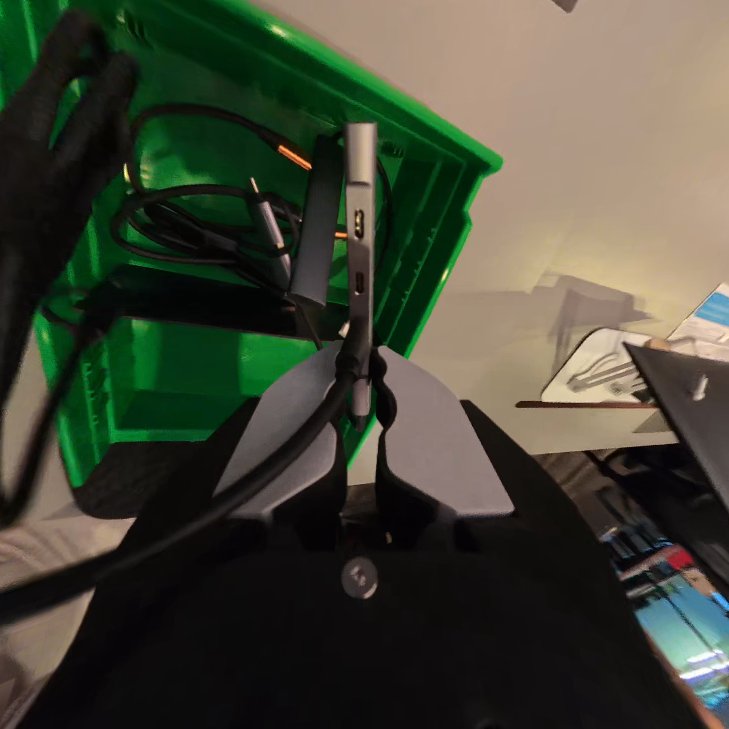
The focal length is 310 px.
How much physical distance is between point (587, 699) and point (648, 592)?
248.68 inches

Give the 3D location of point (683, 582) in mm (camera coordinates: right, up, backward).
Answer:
(4073, -2779, -3904)

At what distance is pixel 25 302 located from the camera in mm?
100

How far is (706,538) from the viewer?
1.10m

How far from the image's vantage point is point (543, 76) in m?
0.24

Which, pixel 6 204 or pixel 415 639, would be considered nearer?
pixel 415 639

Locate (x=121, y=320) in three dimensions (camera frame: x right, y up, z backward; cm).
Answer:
(-18.8, 3.4, -23.6)

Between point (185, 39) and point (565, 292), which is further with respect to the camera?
point (565, 292)

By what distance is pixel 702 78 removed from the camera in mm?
284

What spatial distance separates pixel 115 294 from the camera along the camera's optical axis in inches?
7.30

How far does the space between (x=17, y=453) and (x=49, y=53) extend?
38.3 cm

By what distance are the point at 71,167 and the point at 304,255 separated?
100 millimetres

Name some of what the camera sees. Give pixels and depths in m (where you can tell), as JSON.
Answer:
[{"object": "black cable", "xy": [276, 465]}, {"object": "green bin", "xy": [221, 394], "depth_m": 0.324}, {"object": "grey cable plug", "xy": [361, 398]}, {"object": "slim grey hub", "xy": [361, 205], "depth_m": 0.092}, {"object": "dark panel", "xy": [690, 394], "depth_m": 0.368}, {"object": "loose grey usb-c plug", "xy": [268, 221], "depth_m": 0.172}]

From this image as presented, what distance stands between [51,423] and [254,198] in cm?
22.1

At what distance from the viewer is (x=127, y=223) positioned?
0.21 metres

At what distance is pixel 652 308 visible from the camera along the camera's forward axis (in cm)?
52.7

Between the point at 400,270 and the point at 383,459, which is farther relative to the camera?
the point at 400,270

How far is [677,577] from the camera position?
3.83 m
